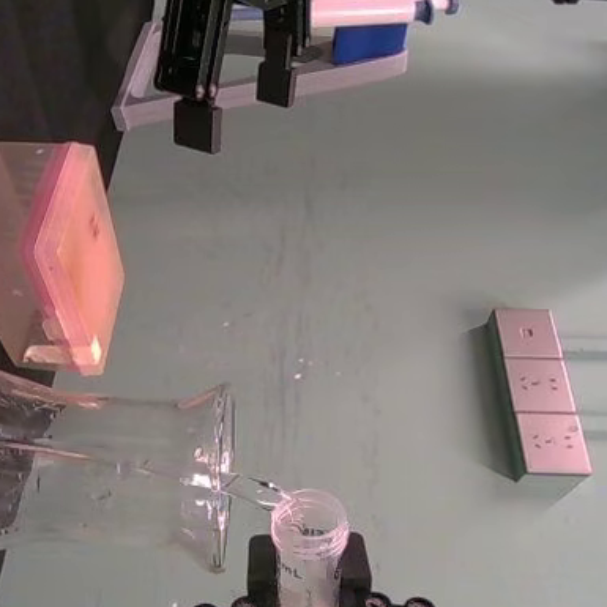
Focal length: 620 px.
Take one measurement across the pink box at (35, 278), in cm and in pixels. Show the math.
Physical size ≈ 13.0 cm
Endpoints: (33, 366), (39, 144)
Apparent size = sqrt((39 - 33)^2 + (366 - 144)^2) = 222 px
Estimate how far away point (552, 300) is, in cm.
95.6
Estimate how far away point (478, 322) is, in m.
0.929
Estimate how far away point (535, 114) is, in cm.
119.2
